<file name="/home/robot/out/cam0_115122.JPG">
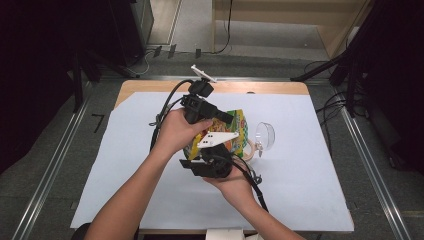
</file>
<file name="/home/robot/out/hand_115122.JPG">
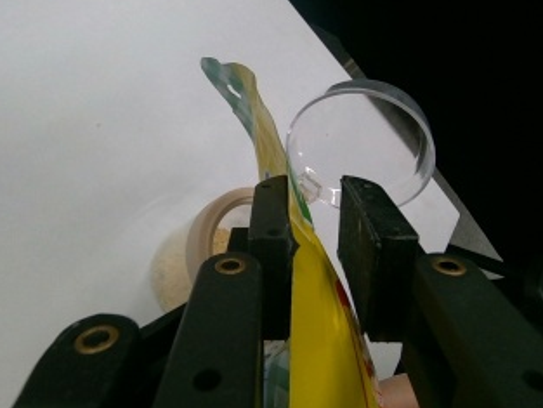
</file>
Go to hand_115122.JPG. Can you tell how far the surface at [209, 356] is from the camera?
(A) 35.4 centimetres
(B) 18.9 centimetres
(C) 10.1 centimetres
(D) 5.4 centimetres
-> (D)
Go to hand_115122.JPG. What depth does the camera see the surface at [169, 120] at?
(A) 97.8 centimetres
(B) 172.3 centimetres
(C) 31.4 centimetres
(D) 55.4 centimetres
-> (C)
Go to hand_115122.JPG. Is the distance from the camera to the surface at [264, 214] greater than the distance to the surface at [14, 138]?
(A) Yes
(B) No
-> (B)
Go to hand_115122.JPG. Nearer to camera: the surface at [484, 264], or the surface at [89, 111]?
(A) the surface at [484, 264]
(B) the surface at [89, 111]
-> (B)
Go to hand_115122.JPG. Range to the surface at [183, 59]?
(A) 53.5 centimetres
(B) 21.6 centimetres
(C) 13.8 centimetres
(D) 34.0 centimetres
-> (D)
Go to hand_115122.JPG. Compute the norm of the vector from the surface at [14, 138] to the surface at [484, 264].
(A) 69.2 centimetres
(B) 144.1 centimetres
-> (B)
